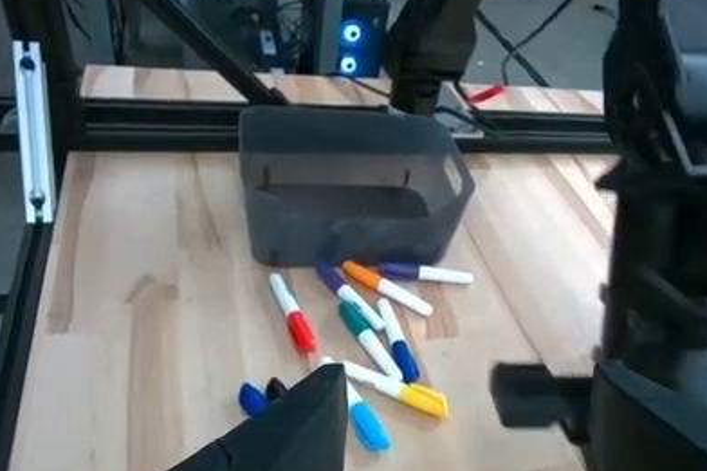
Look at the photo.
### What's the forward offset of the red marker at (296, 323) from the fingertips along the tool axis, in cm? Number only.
32.0

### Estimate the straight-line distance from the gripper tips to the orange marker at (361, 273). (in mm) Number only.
406

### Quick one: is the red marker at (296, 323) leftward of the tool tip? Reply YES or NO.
YES

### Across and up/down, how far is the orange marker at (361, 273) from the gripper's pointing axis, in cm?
left by 6.6, down by 10.8

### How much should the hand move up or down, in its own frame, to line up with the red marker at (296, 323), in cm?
down by 12.7

